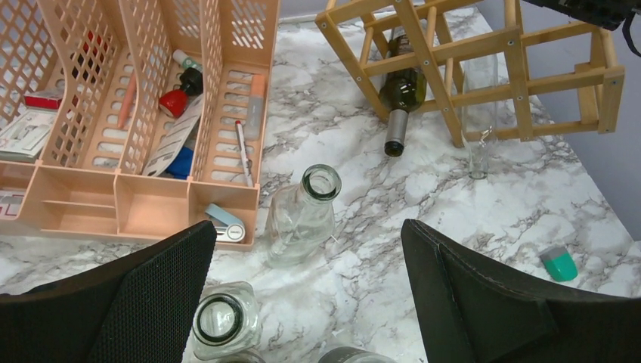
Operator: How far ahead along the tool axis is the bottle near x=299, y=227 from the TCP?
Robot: 7.9 centimetres
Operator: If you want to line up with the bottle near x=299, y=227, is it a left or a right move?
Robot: Left
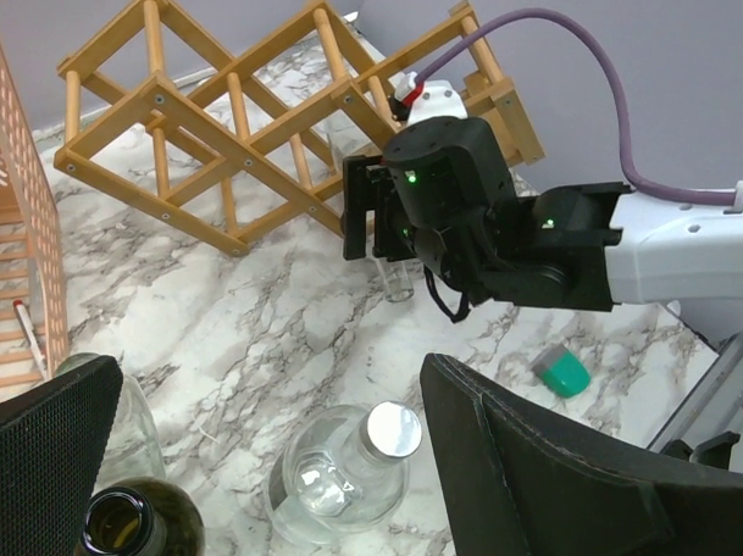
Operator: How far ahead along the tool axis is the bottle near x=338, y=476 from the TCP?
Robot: 5.0 centimetres
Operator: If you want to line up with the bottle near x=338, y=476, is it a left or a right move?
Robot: Right
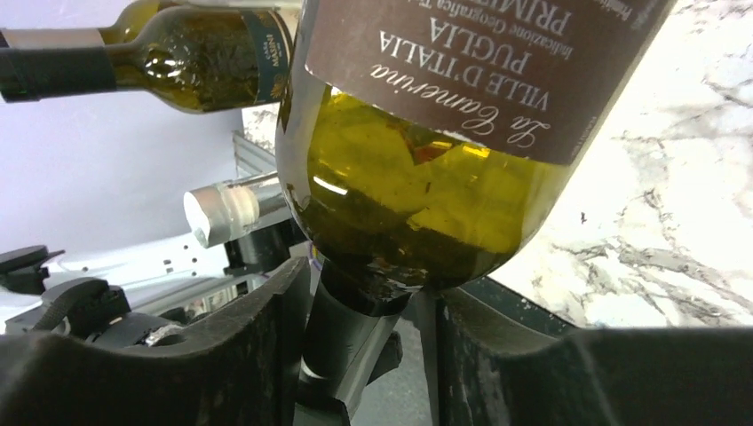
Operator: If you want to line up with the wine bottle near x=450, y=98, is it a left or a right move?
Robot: Right
